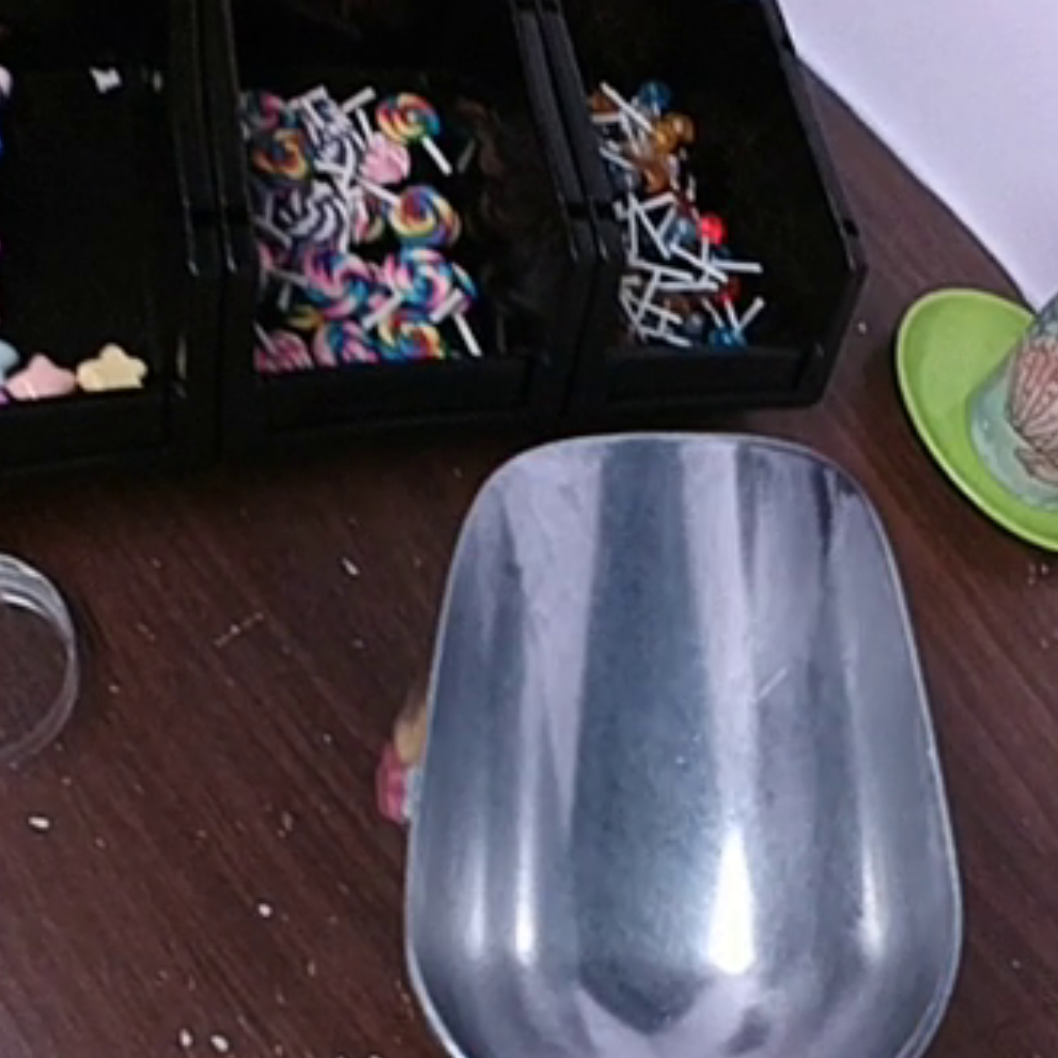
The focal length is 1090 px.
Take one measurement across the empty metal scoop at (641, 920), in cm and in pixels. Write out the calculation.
True size ~ 5.9 cm
Edge pixels: (408, 920), (960, 920)
Size in the image = 960 - 408 = 552 px
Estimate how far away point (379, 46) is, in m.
0.366
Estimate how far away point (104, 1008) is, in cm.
26.4
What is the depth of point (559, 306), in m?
0.341
